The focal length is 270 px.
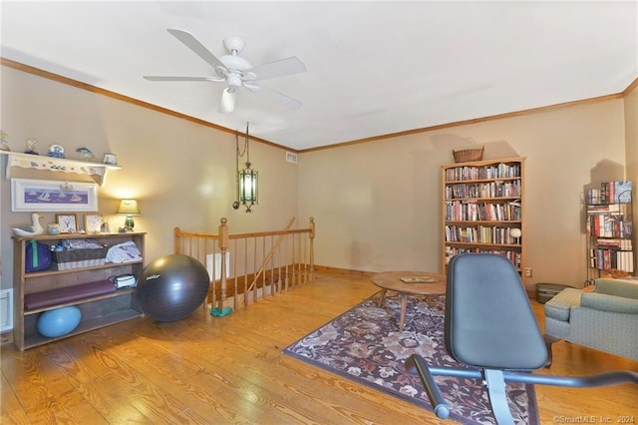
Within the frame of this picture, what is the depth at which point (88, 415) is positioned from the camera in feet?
5.35

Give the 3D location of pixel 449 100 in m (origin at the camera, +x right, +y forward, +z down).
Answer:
(1.68, 3.47, -1.45)

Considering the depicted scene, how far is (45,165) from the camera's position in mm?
2717

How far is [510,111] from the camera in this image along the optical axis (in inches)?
152

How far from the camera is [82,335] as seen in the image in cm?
266

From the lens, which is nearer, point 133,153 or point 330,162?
point 133,153

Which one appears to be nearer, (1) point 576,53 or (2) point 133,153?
(1) point 576,53

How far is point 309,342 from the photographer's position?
2520 millimetres

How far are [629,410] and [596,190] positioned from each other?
2715 millimetres

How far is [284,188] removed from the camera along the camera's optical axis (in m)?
5.87

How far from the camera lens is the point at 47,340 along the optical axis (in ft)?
8.16

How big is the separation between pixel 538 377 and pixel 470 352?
0.86 ft

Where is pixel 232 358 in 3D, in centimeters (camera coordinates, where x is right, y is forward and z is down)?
(-72, 226, 123)

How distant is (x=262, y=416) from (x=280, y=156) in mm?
4813

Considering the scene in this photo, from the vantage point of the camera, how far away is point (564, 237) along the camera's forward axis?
143 inches

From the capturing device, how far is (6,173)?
2539 millimetres

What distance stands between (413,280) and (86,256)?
3.44m

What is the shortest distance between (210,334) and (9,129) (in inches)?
108

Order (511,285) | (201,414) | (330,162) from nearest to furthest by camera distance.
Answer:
(511,285) < (201,414) < (330,162)

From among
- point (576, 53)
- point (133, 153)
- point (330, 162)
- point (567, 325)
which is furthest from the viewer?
point (330, 162)

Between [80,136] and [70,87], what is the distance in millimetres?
516

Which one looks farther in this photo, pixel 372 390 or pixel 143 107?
pixel 143 107

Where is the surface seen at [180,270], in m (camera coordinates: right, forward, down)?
(-1.46, 2.85, 0.62)
